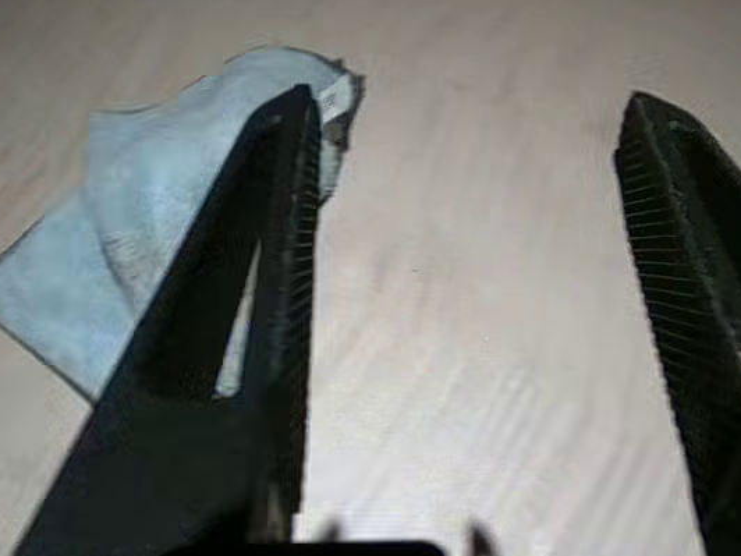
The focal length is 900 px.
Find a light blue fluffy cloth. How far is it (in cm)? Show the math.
Position in the image: (70, 283)
Edges: (7, 332), (322, 57)
Size in the image = sqrt((322 - 7)^2 + (332 - 57)^2) = 418 px
Real size: about 19.1 cm
Depth = focal length * real size / size in the image = 900 * 19.1 / 418 = 41.1 cm
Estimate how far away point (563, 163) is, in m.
0.446
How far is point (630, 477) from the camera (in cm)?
37.8
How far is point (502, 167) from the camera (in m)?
0.445
